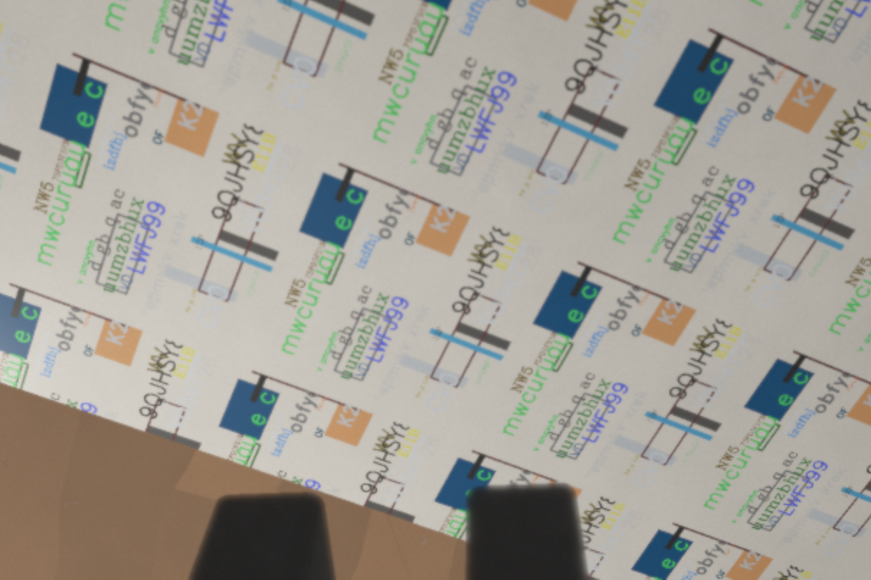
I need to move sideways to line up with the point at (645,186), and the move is 4 cm right.
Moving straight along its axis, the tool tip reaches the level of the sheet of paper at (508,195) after 10 cm.
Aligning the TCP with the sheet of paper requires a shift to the right.
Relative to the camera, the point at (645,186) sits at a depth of 18 cm.
